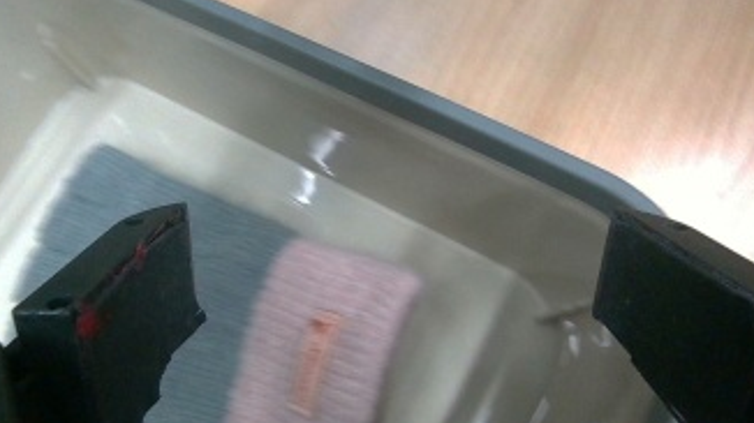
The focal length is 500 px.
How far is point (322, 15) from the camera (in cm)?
24.7
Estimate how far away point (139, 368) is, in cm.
7.5
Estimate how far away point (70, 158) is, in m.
0.24
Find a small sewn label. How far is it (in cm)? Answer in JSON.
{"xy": [327, 320], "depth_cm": 19.7}
